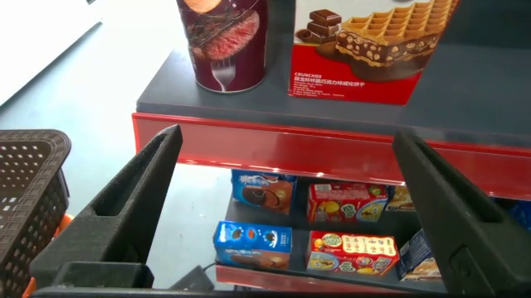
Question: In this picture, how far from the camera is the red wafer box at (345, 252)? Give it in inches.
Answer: 18.1 in.

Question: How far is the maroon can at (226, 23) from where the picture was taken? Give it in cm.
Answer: 19.3 cm.

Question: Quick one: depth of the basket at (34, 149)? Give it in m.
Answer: 0.283 m.

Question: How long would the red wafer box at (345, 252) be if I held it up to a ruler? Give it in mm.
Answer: 154 mm.

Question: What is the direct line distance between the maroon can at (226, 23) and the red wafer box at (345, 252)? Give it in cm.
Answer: 40.8 cm.

